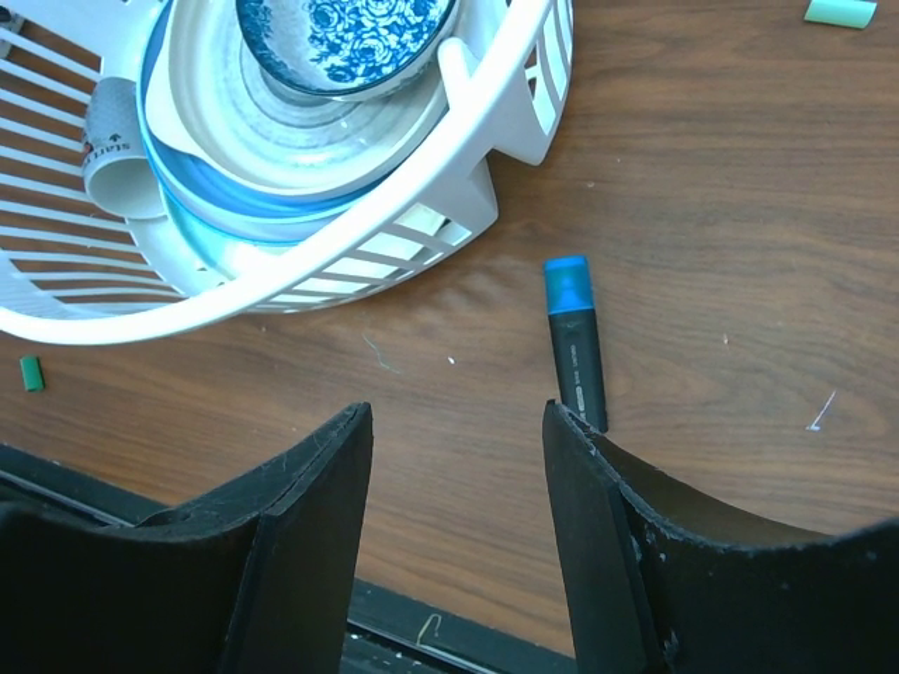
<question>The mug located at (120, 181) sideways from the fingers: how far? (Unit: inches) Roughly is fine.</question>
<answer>9 inches to the left, more or less.</answer>
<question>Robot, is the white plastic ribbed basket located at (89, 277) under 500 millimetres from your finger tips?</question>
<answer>yes</answer>
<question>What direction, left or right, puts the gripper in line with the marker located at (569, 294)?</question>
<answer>Pretty sure it's right.</answer>
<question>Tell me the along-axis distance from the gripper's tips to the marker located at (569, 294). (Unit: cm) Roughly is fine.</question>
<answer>Around 15 centimetres to go.</answer>
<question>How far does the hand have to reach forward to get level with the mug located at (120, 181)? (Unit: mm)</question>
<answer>Estimated 255 millimetres.</answer>
